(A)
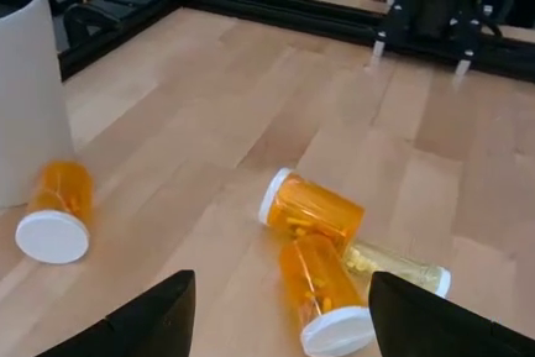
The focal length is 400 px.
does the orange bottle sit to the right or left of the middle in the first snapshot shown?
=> Left
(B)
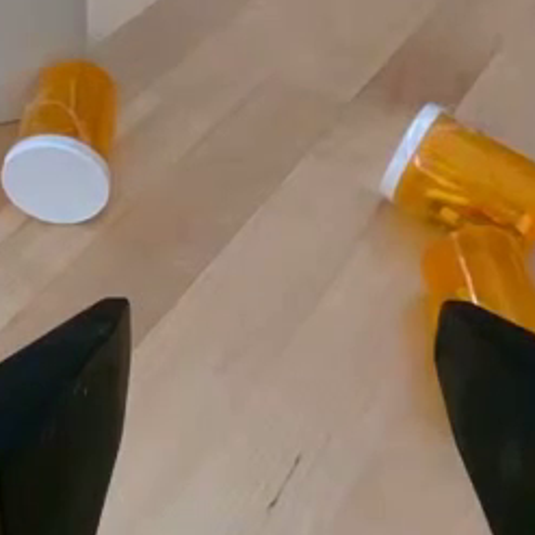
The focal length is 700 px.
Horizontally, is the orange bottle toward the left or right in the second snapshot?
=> Right
